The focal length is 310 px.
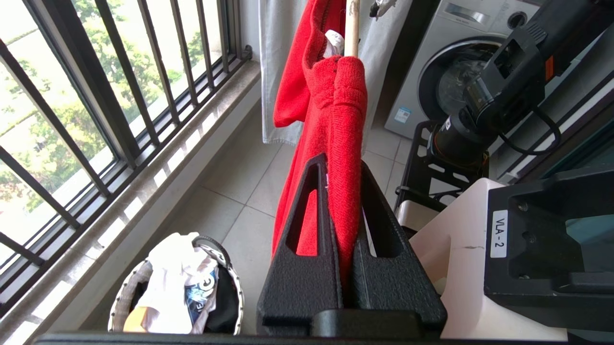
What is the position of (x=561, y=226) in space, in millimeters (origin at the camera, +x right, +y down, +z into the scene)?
(189, 38, 234)

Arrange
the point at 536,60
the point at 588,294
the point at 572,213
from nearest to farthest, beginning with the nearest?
the point at 588,294
the point at 572,213
the point at 536,60

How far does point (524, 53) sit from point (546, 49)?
24 millimetres

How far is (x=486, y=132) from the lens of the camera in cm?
52.5

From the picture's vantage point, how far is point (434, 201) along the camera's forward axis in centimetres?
55.5

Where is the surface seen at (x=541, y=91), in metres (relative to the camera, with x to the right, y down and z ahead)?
(0.340, -0.125, 0.457)

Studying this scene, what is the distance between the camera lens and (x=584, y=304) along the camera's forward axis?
0.562ft

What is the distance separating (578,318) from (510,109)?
0.38 meters

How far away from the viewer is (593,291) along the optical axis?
6.54 inches

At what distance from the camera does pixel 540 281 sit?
0.632 feet

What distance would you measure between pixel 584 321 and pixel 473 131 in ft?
1.35

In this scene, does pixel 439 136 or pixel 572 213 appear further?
pixel 439 136

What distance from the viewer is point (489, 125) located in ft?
1.67

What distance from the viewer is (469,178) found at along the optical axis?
60.6cm

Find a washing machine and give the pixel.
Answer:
[451,72]

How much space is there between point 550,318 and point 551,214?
8.2 cm

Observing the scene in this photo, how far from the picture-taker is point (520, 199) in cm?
24.3

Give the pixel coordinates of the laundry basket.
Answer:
[239, 297]
